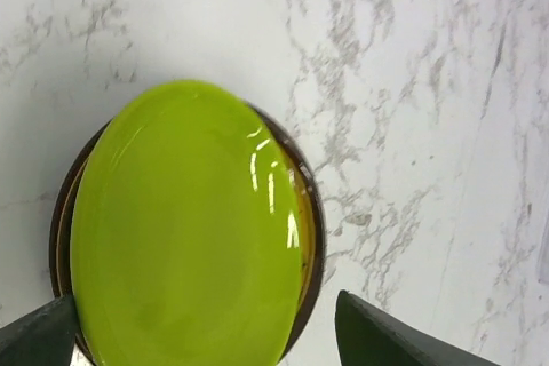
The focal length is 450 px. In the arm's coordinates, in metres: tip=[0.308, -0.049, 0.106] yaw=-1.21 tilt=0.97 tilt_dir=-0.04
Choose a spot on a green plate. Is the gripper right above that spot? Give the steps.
Green plate: at (185, 254)
Where the gripper would land: (152, 294)
Error right in the picture ≈ 0.016 m
Error up in the picture ≈ 0.017 m
Picture right, in the arm's axes = (cos(yaw), sin(yaw)) = (cos(-1.21), sin(-1.21)) = (0.353, -0.936)
Picture up, in the arm's axes = (-sin(yaw), cos(yaw)) = (0.936, 0.353)
Move = error right * picture right + error up * picture up = 0.016 * (0.353, -0.936) + 0.017 * (0.936, 0.353) = (0.022, -0.009) m
New position = tip + move = (0.308, -0.049) + (0.022, -0.009) = (0.330, -0.058) m
Length of the move = sqrt(0.022^2 + (-0.009)^2) = 0.024 m
Lined up (within 0.02 m)? 0.024 >= 0.02, so no
